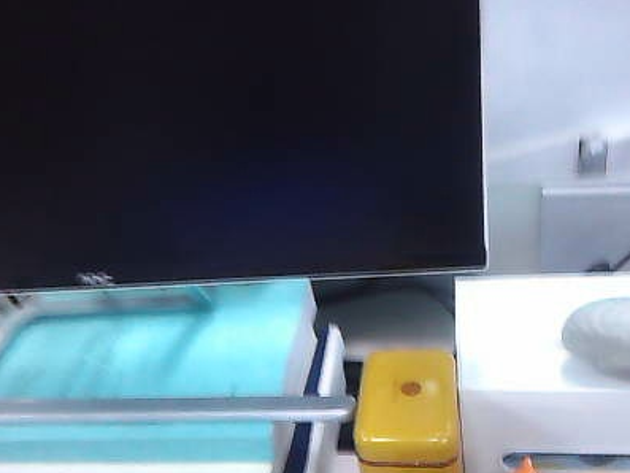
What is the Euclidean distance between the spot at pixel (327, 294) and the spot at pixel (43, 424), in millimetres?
330

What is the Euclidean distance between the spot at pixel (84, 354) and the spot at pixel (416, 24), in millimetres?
405

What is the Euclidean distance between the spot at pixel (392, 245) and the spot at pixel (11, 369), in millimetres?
372

